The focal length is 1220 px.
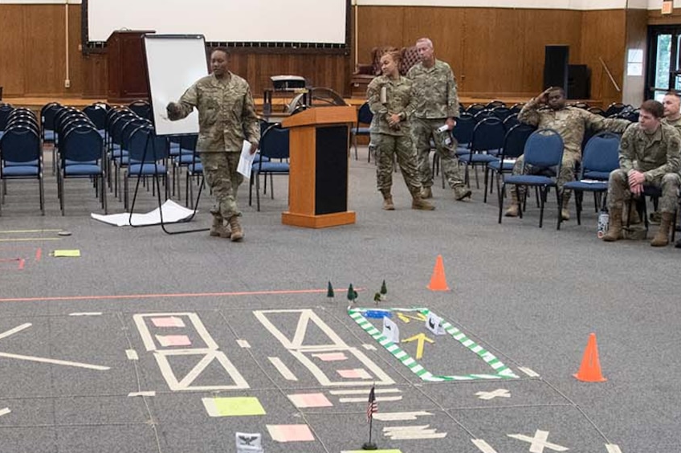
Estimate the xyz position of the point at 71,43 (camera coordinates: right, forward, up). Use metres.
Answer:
(-5.40, 24.32, 3.68)

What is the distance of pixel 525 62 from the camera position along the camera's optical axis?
26788 mm

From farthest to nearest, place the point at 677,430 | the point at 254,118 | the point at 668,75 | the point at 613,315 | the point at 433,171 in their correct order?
the point at 668,75 > the point at 433,171 > the point at 254,118 > the point at 613,315 > the point at 677,430

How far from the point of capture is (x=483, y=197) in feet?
49.1

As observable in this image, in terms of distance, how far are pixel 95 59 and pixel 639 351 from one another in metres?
18.5

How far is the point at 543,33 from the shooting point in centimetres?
2673

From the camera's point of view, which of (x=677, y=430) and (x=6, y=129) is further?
(x=6, y=129)

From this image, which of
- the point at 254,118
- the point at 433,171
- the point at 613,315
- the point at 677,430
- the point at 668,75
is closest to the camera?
the point at 677,430

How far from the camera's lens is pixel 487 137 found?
14517 mm

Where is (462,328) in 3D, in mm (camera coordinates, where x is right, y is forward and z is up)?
(763, 7803, -644)

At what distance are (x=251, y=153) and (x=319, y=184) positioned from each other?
35.0 inches

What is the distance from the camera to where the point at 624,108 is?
18175 millimetres

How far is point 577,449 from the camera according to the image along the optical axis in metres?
5.51

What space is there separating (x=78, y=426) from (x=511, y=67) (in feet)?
72.7

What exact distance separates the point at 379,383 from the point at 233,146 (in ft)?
17.0

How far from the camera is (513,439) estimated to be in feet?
18.4

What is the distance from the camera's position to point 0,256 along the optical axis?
10008mm

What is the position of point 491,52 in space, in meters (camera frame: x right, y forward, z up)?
(3.14, 26.55, 3.64)

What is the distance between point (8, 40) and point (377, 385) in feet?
64.1

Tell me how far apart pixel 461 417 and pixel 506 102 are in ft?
68.0

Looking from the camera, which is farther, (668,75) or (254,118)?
(668,75)

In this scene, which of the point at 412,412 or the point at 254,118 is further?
the point at 254,118

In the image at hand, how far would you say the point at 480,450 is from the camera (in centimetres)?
542
